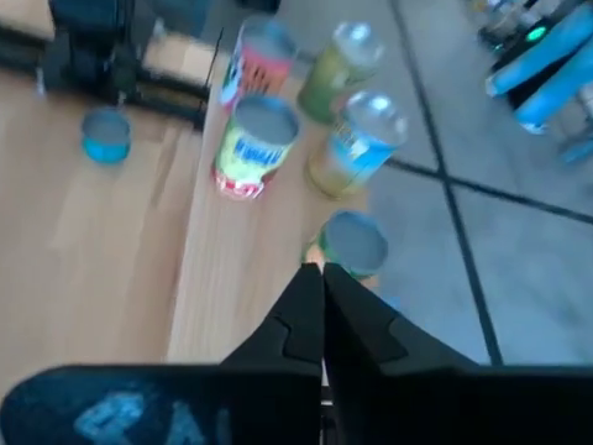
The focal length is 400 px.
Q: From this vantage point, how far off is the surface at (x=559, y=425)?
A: Approximately 1.4 inches.
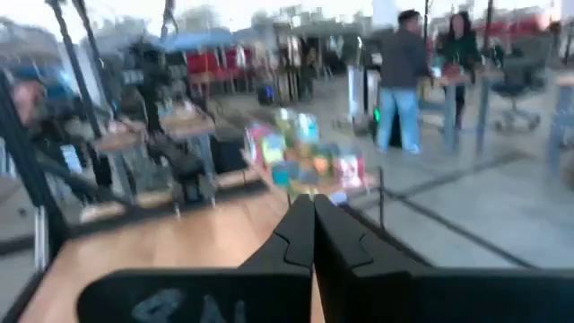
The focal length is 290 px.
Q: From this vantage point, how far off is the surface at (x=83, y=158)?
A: Approximately 80.4 inches.
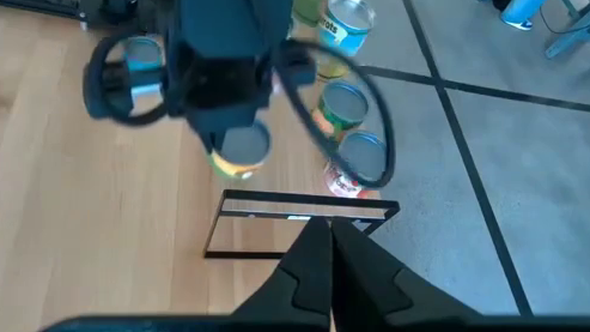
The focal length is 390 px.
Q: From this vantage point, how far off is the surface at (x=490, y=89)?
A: Approximately 100.0 inches.
